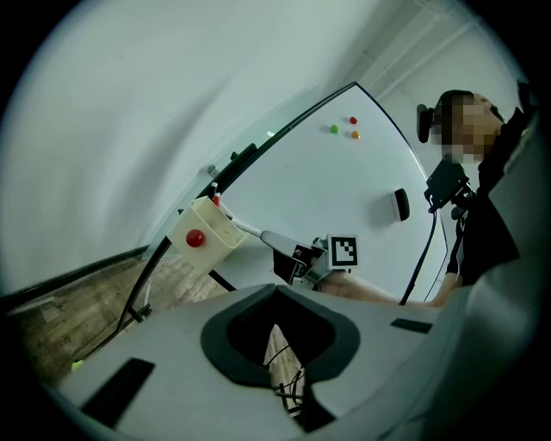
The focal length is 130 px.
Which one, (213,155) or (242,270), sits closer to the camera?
(242,270)

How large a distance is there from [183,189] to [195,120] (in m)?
0.525

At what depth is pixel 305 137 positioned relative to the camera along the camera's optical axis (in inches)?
12.93

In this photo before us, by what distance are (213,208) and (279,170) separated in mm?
189

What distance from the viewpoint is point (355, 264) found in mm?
195

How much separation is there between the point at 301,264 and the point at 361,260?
0.257 m

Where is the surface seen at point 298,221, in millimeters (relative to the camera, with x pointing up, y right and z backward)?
(-6, 64, -332)

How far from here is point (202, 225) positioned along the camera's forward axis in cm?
21.0

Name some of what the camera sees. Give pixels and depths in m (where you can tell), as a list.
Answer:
- big white whiteboard [344,189]: 0.343 m
- cream plastic holder box [216,225]: 0.259 m
- little red magnet [352,120]: 0.336 m
- wood-plank floor [60,319]
- dark eraser [402,204]
- round red knob [195,239]: 0.191 m

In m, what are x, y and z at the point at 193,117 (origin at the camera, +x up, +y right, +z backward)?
(0.479, -0.376, -0.457)

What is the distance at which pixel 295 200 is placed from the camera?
330mm

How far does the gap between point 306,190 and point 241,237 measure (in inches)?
8.00

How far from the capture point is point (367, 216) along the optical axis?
35.3cm

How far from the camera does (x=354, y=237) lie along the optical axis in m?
0.210

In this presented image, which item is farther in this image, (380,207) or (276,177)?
(380,207)

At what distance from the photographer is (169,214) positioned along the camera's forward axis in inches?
33.09

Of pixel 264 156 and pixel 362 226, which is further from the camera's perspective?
pixel 362 226

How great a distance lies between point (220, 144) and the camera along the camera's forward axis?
0.803 meters
